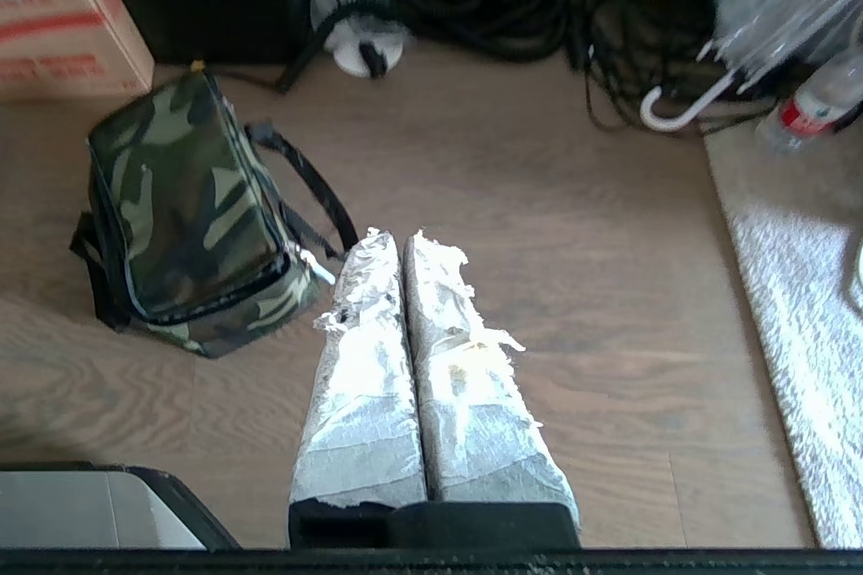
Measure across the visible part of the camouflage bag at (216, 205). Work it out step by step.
Physical size ≈ 37.0 cm
Endpoints: (93, 291), (297, 151)
Apparent size = √((297 − 93)² + (291 − 151)²) = 247 px
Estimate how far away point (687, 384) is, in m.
0.671
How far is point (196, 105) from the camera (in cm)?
66.2
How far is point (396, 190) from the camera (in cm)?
79.9
